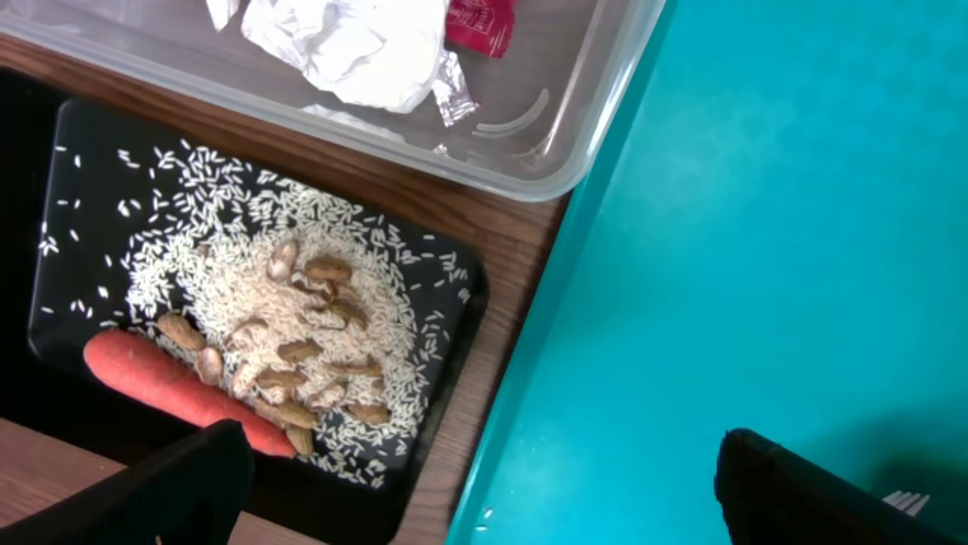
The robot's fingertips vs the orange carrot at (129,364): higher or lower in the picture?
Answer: The robot's fingertips are lower in the picture.
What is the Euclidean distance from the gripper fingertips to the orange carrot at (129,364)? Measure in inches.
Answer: 10.8 in in a straight line.
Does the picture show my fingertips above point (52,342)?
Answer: No.
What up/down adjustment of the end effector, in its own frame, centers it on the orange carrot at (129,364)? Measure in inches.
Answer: Move the gripper 3.8 in down.
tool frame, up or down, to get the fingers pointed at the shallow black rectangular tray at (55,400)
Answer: It's down in the gripper's frame.
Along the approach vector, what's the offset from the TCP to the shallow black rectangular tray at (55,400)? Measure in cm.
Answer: It's 16.2 cm.
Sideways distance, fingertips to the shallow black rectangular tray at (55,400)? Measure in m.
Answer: About 0.264 m to the left, I think.
